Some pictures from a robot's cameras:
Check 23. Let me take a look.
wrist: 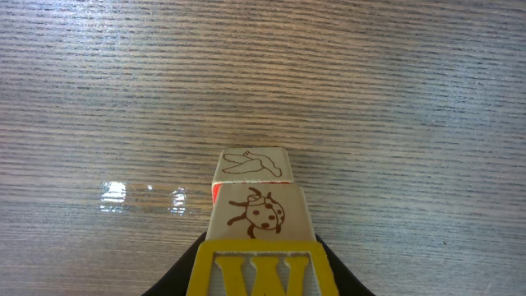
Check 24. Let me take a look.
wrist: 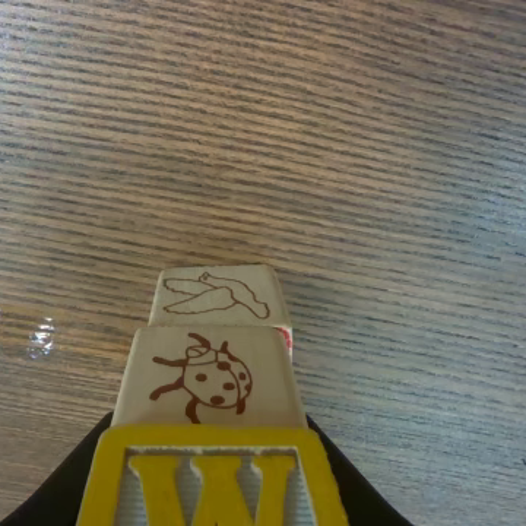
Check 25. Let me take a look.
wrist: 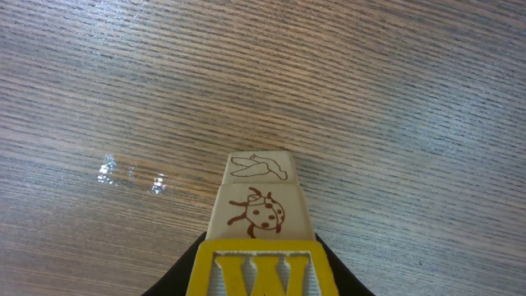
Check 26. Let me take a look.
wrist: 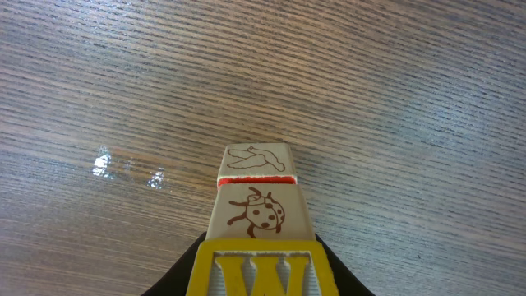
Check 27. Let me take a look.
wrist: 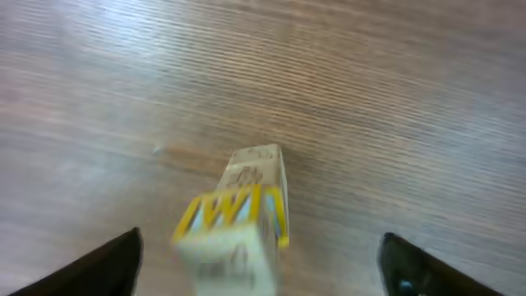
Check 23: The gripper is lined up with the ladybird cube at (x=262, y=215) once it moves 0.0 inches right and 0.8 inches up.
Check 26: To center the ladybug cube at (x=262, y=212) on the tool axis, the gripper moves 0.0 inches right and 0.8 inches up.
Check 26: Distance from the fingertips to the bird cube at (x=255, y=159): 1.3 inches.
